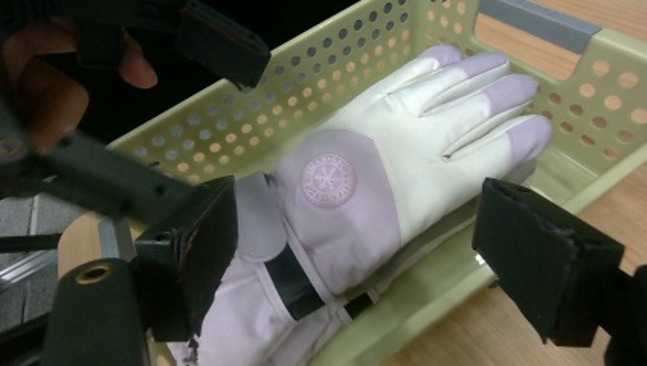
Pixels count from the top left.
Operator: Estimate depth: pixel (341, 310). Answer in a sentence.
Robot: The camera sees pixel (341, 310) at a depth of 18.8 cm.
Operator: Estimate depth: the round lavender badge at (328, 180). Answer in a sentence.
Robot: The camera sees the round lavender badge at (328, 180) at a depth of 17.9 cm.
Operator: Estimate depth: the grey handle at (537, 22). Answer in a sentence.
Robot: The camera sees the grey handle at (537, 22) at a depth of 20.5 cm.
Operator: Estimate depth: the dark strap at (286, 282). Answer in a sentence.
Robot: The camera sees the dark strap at (286, 282) at a depth of 15.8 cm.
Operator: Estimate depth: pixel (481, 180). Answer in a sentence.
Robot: The camera sees pixel (481, 180) at a depth of 16.3 cm.
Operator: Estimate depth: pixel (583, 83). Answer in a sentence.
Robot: The camera sees pixel (583, 83) at a depth of 19.9 cm.
